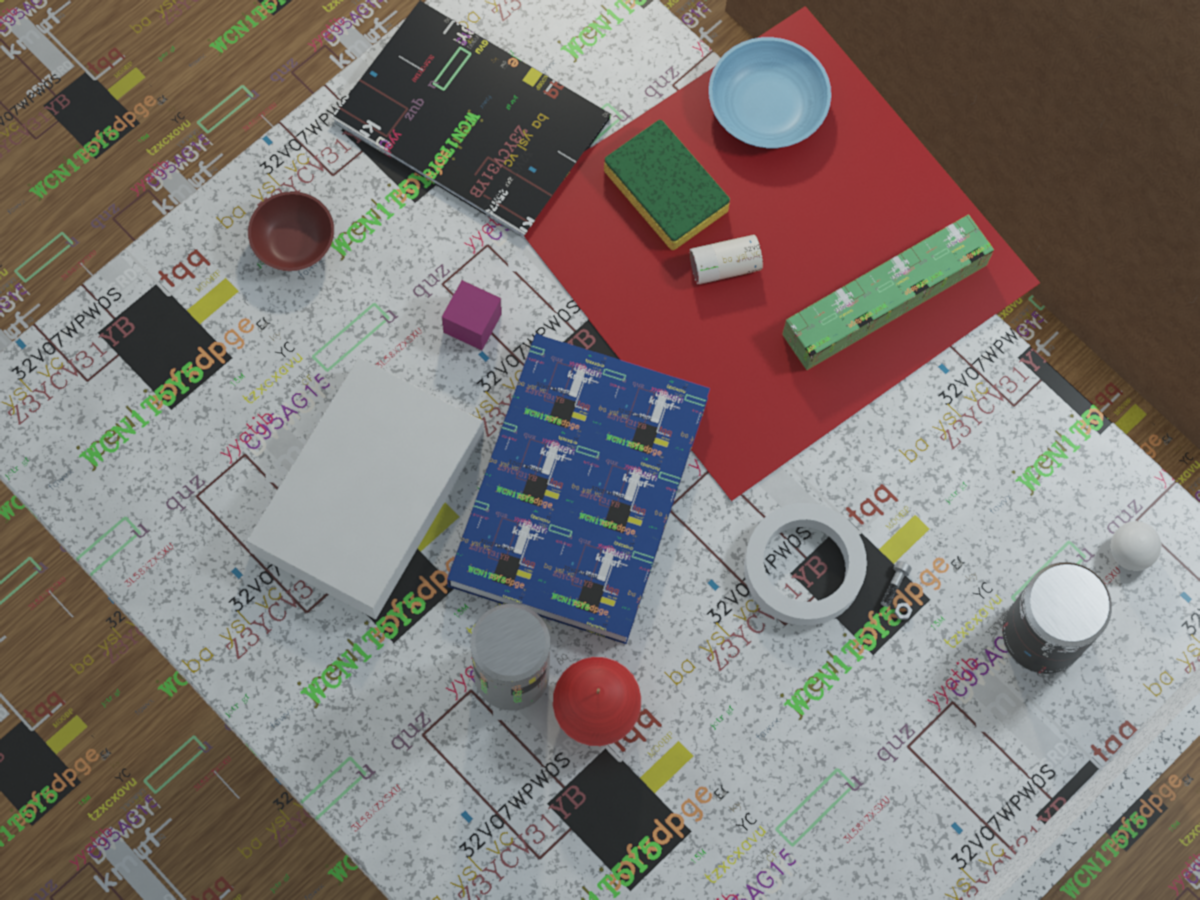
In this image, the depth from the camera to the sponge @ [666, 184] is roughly seven feet.
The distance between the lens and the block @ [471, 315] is seven feet.
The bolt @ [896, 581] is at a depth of seven feet.
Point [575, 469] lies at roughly seven feet from the camera.
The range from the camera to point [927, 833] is seven feet.
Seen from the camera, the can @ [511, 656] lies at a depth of six feet.
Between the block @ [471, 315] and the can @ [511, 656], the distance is one foot.
